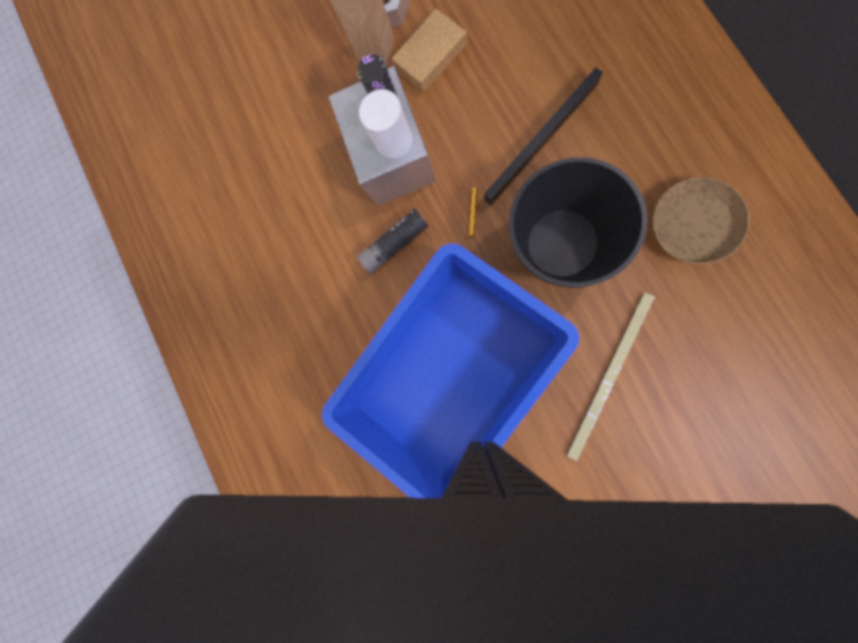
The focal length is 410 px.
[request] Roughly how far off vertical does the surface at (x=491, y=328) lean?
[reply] Approximately 90 deg
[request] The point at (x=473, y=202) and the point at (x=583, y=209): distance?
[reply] Approximately 0.10 m
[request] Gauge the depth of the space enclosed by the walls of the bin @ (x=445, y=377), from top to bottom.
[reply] Approximately 0.06 m
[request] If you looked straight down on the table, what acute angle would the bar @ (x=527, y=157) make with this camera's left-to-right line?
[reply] Approximately 48 deg
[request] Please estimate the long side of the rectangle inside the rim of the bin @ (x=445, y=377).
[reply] Approximately 0.16 m
